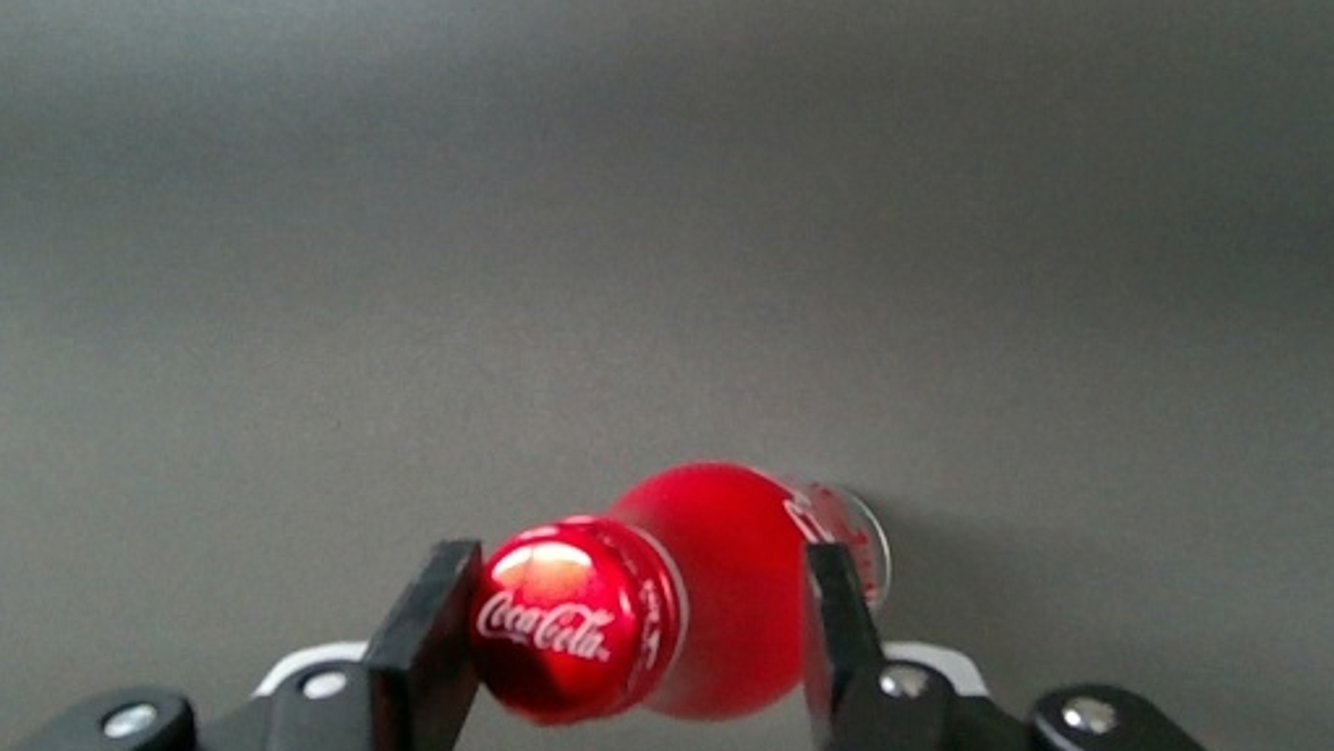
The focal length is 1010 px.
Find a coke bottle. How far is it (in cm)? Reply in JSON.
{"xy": [660, 603], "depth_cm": 14.1}
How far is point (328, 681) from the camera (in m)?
0.110
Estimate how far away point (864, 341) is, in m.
0.317
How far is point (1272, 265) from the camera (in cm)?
29.1
